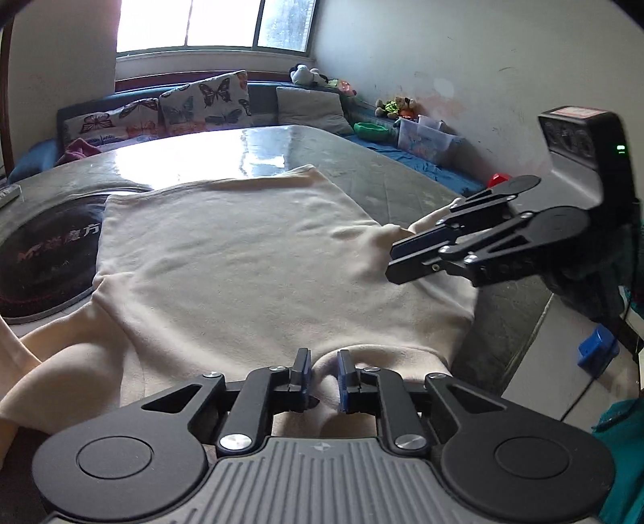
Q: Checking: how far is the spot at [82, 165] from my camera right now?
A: 14.4 in.
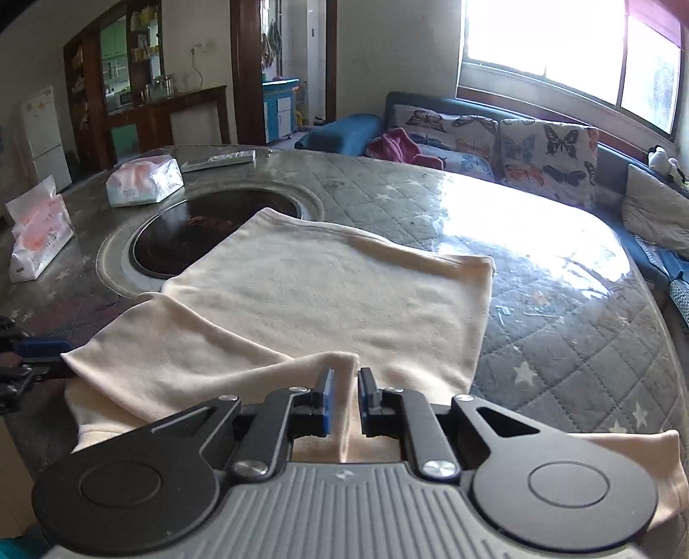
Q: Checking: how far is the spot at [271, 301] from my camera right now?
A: 10.4 in.
